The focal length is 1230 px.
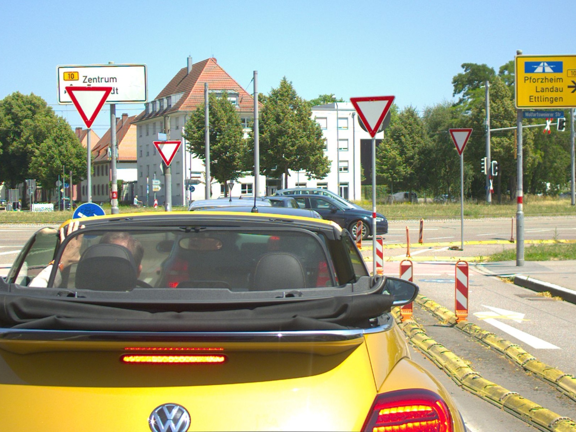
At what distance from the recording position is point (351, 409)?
3.44m

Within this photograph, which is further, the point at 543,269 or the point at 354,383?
the point at 543,269

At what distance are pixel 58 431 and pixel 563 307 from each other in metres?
14.6

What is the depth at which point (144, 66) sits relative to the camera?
83.4 ft

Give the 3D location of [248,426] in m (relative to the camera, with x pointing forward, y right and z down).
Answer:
(3.40, -0.11, 0.57)

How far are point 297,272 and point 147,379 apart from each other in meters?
1.24

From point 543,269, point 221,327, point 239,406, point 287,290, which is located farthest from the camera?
point 543,269

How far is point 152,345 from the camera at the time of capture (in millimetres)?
3670

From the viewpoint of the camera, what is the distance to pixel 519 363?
11558 millimetres

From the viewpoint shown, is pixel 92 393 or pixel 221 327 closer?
pixel 92 393

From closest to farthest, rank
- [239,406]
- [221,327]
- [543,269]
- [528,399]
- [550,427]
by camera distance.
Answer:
[239,406] → [221,327] → [550,427] → [528,399] → [543,269]

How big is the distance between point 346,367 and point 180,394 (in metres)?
0.47

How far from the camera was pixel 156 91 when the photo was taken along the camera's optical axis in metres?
25.5

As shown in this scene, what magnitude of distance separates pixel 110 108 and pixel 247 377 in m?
18.2

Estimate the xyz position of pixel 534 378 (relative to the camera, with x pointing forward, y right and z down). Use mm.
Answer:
(10490, 2084, 1366)

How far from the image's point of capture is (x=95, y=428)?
131 inches

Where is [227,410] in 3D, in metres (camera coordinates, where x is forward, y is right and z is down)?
(3.37, -0.16, 0.53)

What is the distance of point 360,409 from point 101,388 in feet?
2.37

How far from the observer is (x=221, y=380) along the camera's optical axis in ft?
11.4

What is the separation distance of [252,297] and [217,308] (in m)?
0.78

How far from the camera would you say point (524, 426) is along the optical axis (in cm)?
829

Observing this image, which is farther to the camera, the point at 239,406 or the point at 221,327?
the point at 221,327

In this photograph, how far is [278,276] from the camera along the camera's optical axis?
4.64 meters
